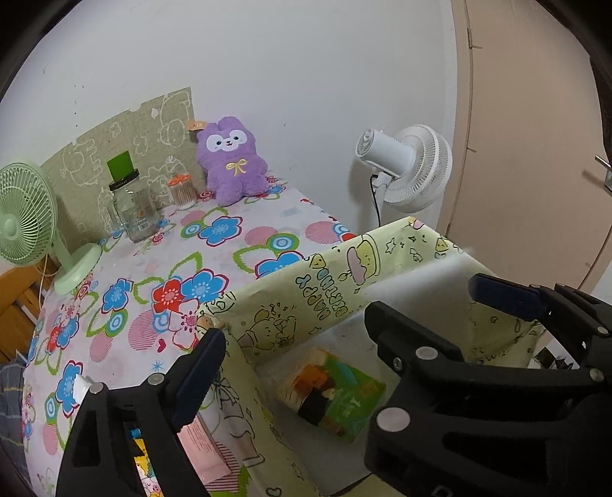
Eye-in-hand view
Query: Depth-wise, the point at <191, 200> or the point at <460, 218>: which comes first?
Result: point at <191, 200>
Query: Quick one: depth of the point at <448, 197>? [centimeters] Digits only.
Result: 100.4
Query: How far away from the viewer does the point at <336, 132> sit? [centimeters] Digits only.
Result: 62.8
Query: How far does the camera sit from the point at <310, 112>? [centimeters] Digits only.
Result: 55.6
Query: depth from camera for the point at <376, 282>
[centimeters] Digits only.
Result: 20.3
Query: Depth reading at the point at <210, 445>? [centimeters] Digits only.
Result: 14.2
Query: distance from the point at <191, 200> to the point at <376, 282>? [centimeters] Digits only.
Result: 45.9
